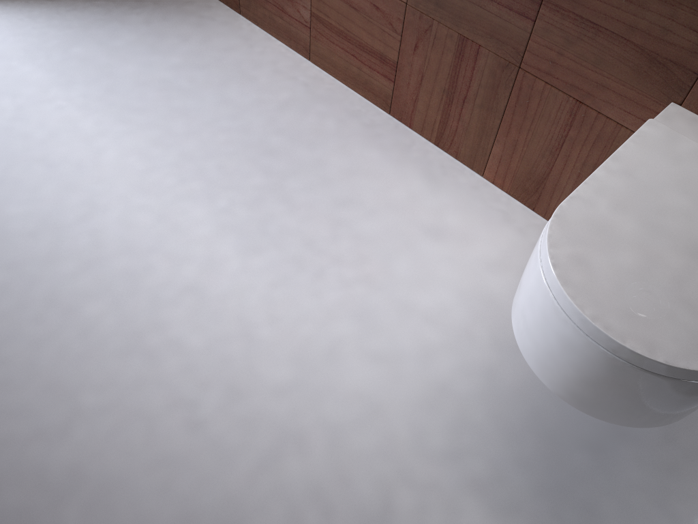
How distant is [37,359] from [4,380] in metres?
0.06

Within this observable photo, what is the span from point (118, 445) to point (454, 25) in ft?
3.54

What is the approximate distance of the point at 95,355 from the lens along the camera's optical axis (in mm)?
1141

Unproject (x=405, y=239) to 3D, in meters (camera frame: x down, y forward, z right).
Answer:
(-0.05, 1.37, 0.13)

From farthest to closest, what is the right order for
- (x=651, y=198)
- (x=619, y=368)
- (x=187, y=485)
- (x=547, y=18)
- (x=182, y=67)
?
(x=182, y=67), (x=547, y=18), (x=187, y=485), (x=651, y=198), (x=619, y=368)

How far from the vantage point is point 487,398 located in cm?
115

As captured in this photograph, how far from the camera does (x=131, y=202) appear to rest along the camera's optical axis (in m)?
1.38

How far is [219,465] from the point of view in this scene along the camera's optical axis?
1.03 metres

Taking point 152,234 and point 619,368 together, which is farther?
point 152,234

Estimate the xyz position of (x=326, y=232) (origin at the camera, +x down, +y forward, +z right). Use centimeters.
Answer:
(-7, 137, -5)

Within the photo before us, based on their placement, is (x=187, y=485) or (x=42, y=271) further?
(x=42, y=271)

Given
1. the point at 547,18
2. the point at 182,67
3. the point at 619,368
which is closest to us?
the point at 619,368

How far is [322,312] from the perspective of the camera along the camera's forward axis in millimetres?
1237

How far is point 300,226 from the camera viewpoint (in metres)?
1.37

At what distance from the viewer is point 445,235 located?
139 centimetres

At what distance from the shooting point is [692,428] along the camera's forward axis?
1138mm

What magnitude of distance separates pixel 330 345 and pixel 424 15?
0.77m

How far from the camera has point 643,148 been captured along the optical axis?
95cm

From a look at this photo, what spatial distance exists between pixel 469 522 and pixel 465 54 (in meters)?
0.96

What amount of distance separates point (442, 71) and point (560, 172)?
361 millimetres

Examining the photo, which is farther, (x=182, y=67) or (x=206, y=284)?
(x=182, y=67)

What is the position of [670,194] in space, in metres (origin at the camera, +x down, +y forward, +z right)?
(-0.10, 0.89, 0.47)

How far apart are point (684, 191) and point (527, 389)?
47 centimetres
